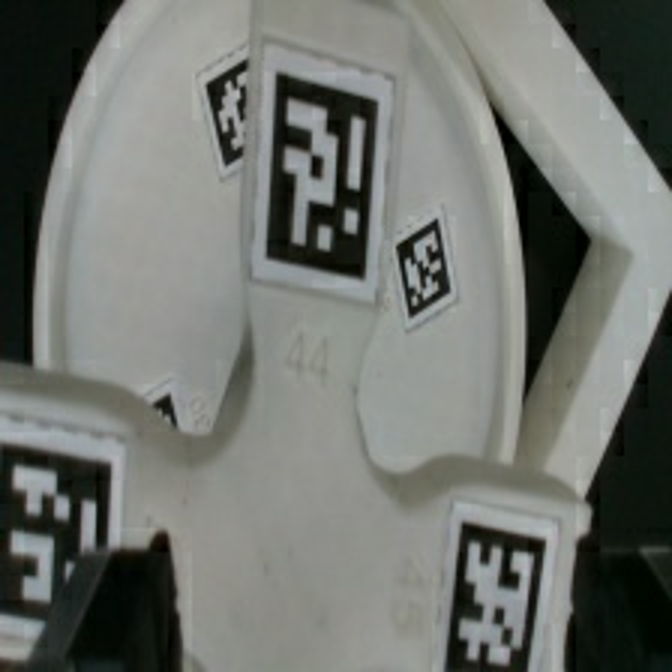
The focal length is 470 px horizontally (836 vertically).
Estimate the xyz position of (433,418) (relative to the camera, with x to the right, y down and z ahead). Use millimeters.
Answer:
(43, 23, 220)

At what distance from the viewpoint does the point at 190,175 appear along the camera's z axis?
0.651 feet

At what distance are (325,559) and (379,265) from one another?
0.117 feet

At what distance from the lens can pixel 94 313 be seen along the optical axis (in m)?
0.200

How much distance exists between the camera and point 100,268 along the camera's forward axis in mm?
199

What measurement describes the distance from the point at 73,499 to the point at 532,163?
0.195 metres

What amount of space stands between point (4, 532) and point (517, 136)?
0.198 metres

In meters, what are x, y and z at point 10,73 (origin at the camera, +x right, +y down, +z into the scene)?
(-0.133, -0.058, 0.191)

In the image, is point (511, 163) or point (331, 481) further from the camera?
point (511, 163)

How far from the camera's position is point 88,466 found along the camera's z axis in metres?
0.089

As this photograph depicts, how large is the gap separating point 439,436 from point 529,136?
84 mm

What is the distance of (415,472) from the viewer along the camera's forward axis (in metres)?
0.107

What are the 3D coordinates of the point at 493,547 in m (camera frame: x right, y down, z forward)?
(0.033, 0.026, 0.103)

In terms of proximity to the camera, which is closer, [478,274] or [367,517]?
[367,517]

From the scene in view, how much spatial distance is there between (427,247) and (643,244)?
0.284ft

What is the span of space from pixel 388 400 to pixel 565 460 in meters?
0.076

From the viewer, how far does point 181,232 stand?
7.89 inches

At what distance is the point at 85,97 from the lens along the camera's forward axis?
0.181 m

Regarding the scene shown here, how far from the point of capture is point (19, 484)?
0.289ft

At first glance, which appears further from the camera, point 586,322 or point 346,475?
point 586,322

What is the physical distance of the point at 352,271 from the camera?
93 millimetres
